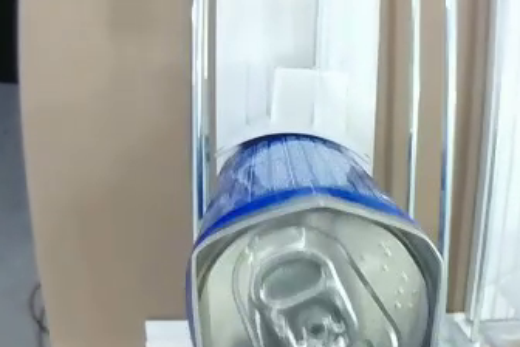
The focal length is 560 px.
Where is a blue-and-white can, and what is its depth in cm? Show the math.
Position in the image: (314, 292)
Edges: (189, 285), (440, 285)
Size in the image = 440 − 189 = 251 px
True size ≈ 4.5 cm
Distance from the camera = focal length × true size / size in the image = 560 × 4.5 / 251 = 10.0 cm
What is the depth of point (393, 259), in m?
0.099
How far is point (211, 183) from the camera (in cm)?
23.2
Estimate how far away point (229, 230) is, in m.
0.092
